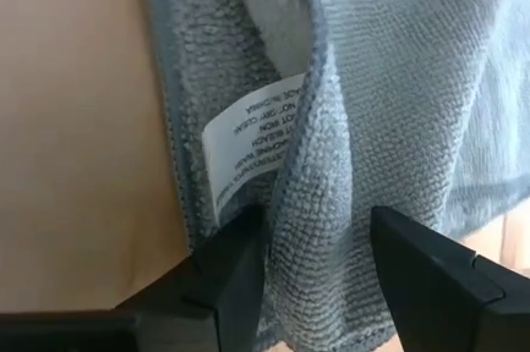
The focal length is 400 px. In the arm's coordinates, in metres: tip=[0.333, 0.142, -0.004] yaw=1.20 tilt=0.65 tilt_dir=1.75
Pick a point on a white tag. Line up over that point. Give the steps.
White tag: at (249, 137)
Spot straight below the gripper: (329, 224)
Gap right in the picture ≈ -0.024 m
Gap up in the picture ≈ 0.023 m
Picture right, in the arm's axes = (cos(yaw), sin(yaw)) = (cos(1.20), sin(1.20)) = (0.362, 0.932)
Picture up, in the arm's axes = (-sin(yaw), cos(yaw)) = (-0.932, 0.362)
Move = gap right × picture right + gap up × picture up = -0.024 × (0.362, 0.932) + 0.023 × (-0.932, 0.362) = (-0.030, -0.014) m
New position = tip + move = (0.333, 0.142) + (-0.030, -0.014) = (0.303, 0.128) m
Distance to move = √((-0.030)² + (-0.014)²) = 0.033 m
Lined up to begin with (within 0.02 m)? 0.033 ≥ 0.02, so no
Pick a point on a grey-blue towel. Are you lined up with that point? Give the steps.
Grey-blue towel: at (322, 199)
Spot straight below the gripper: (329, 224)
Gap right in the picture ≈ -0.011 m
Gap up in the picture ≈ 0.009 m
Picture right, in the arm's axes = (cos(yaw), sin(yaw)) = (cos(1.20), sin(1.20)) = (0.362, 0.932)
Picture up, in the arm's axes = (-sin(yaw), cos(yaw)) = (-0.932, 0.362)
Move = gap right × picture right + gap up × picture up = -0.011 × (0.362, 0.932) + 0.009 × (-0.932, 0.362) = (-0.012, -0.007) m
New position = tip + move = (0.333, 0.142) + (-0.012, -0.007) = (0.321, 0.135) m
Distance to move = √((-0.012)² + (-0.007)²) = 0.014 m
Lined up (within 0.02 m)? 0.014 < 0.02, so yes
